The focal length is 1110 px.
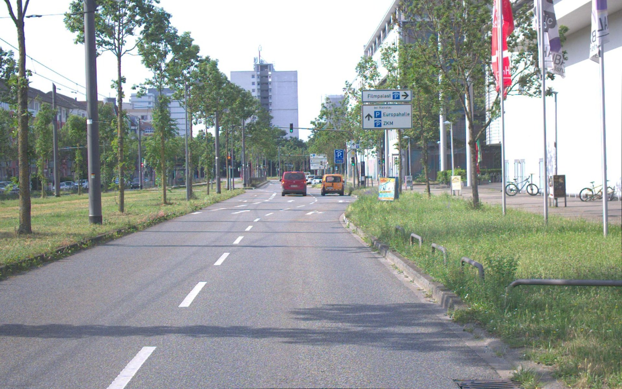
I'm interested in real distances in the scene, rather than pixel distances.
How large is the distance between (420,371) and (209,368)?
1.68 metres

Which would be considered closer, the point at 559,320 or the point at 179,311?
the point at 559,320

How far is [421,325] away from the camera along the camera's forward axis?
11.6m

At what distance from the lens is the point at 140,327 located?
11.2 m

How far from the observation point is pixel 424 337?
1076 cm

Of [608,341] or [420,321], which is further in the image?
[420,321]

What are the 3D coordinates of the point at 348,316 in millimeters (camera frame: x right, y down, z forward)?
(448, 1403, 12461)

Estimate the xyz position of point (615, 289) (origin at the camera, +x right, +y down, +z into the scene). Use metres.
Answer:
(3.00, 0.96, 10.87)

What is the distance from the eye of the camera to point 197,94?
61.3m

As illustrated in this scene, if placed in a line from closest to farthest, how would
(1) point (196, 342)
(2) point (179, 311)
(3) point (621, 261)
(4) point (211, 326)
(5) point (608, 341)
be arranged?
(5) point (608, 341)
(1) point (196, 342)
(4) point (211, 326)
(2) point (179, 311)
(3) point (621, 261)

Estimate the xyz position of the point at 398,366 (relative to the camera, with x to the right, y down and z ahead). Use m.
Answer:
(0.73, 1.42, 9.04)

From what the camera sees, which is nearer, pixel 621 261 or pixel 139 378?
pixel 139 378

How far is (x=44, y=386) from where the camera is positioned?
26.5 feet

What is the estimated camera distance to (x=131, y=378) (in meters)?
8.37

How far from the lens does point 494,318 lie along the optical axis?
10.9 metres

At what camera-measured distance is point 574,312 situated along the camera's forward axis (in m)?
10.9

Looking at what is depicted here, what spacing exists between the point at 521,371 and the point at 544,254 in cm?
1003

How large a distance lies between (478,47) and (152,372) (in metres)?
27.4

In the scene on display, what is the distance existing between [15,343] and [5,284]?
5.57m

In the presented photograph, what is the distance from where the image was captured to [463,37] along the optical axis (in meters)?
36.6

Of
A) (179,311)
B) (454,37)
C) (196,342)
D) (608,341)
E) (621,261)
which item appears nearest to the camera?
(608,341)

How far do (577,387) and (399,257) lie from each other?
39.6ft

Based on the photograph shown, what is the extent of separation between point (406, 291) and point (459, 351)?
508 cm
